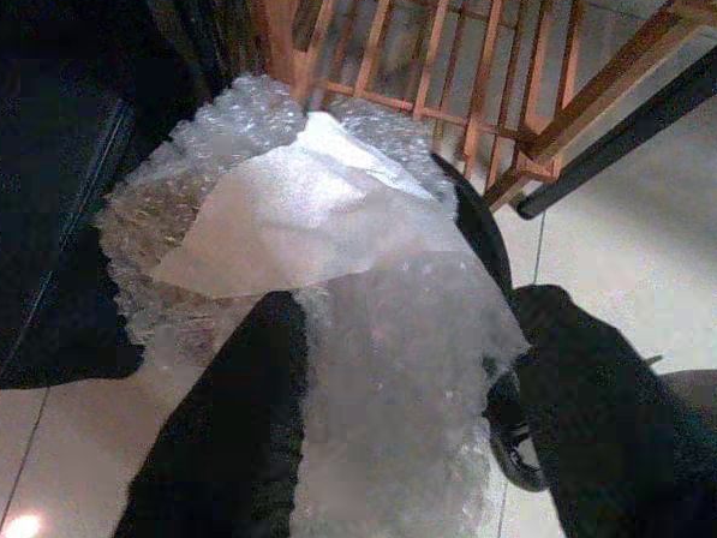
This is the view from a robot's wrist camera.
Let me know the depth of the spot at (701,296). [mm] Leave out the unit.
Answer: 614
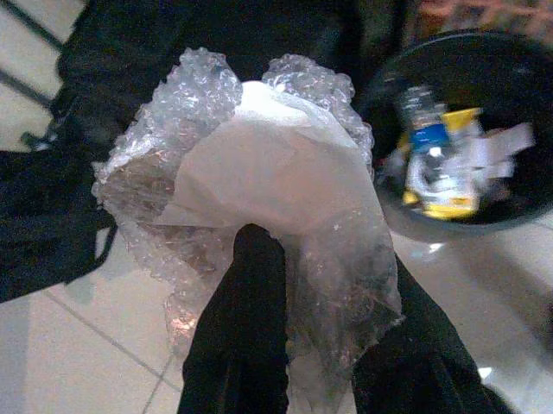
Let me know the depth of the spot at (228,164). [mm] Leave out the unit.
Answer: 91
